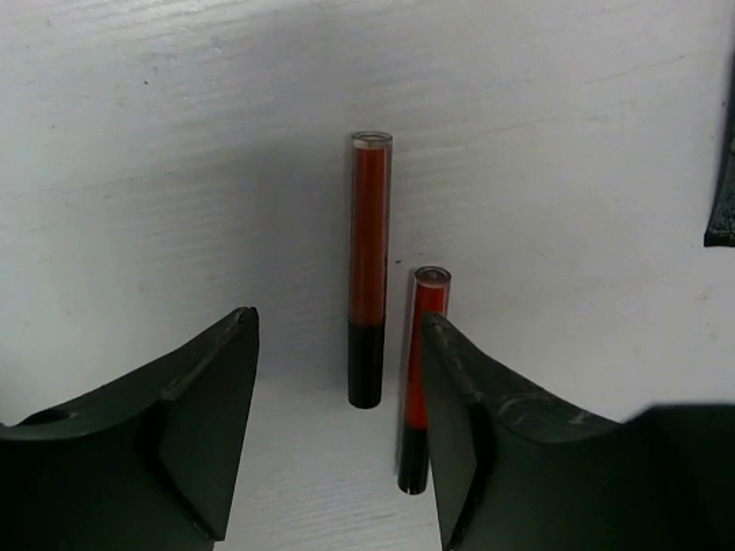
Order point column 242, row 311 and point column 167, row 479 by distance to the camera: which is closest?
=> point column 167, row 479
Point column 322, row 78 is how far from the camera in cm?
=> about 16.0 centimeters
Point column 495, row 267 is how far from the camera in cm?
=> about 19.9 centimeters
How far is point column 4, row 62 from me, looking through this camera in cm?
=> about 14.7 centimeters
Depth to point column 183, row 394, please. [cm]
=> about 8.9 centimeters
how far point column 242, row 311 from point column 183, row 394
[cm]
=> about 5.8 centimeters
